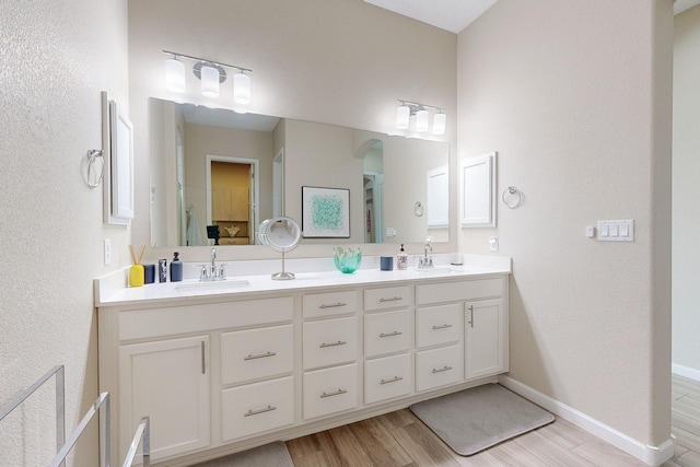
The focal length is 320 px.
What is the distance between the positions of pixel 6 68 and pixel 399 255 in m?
2.18

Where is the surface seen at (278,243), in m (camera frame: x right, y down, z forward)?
(-0.47, 0.06, 2.10)

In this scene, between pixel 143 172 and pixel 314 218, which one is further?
pixel 314 218

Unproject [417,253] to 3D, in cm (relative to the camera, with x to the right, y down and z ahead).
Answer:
(56, 16, 267)

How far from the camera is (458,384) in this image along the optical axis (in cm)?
220

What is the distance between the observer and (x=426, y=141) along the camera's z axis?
9.00 feet

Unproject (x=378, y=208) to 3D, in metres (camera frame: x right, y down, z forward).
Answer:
(0.23, -0.20, 2.51)

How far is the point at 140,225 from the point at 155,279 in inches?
12.8

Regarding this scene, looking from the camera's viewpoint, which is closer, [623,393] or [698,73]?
[623,393]

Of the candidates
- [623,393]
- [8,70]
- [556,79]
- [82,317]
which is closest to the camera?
[8,70]

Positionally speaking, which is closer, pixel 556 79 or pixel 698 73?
pixel 556 79

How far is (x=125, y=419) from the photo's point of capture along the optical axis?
1.35m

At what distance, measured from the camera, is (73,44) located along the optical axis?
3.67 ft

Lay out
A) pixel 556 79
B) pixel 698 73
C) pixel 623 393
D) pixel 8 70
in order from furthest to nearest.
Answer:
pixel 698 73
pixel 556 79
pixel 623 393
pixel 8 70

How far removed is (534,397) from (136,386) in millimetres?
2318

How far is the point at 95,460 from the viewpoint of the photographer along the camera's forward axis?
4.22 ft

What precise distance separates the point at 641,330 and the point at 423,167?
5.78 ft

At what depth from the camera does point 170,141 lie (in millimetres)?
1972

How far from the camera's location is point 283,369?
163 cm

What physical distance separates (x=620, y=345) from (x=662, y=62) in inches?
56.9

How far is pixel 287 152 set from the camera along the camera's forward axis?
7.25 ft

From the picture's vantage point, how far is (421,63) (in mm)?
2689

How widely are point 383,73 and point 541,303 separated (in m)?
2.05
